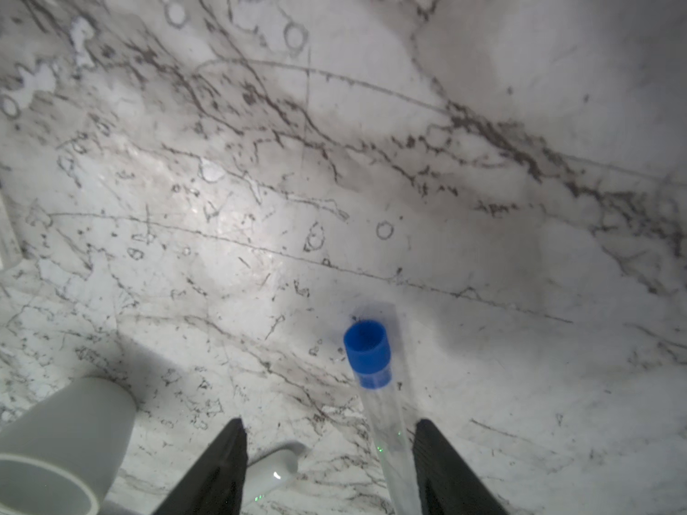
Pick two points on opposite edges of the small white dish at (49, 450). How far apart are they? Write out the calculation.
Real span ~ 4.2 cm
Opposite edges: (27, 411), (103, 501)
Apparent span = sqrt((103 - 27)**2 + (501 - 411)**2) = 118 px
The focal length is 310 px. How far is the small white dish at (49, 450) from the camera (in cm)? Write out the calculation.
Distance from the camera = focal length * real span / apparent span = 310 * 4.2 / 118 = 11.0 cm
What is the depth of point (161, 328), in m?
0.120
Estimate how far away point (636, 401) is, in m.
0.124
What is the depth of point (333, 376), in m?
0.126
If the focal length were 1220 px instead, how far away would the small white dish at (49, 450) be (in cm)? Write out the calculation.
Distance from the camera = focal length * real span / apparent span = 1220 * 4.2 / 118 = 43.4 cm
